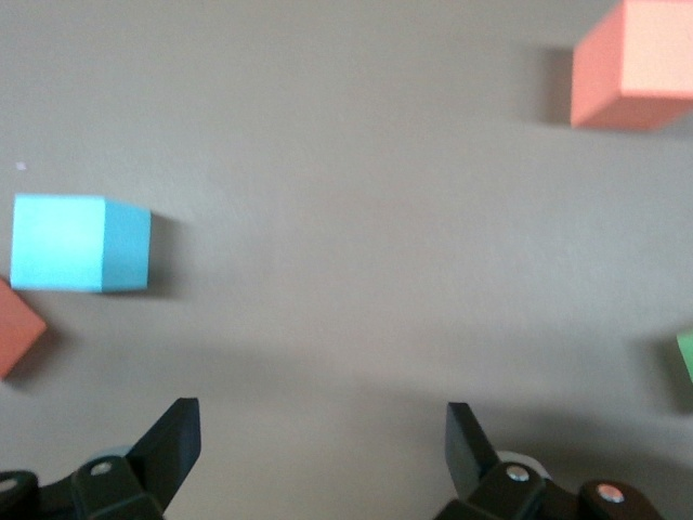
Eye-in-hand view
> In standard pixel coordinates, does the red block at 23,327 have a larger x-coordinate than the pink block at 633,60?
no
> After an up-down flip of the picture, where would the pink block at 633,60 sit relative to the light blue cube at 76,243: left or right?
right
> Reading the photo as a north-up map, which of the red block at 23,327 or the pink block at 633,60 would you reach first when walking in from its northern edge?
the pink block
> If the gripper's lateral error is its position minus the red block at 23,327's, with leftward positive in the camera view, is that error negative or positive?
negative
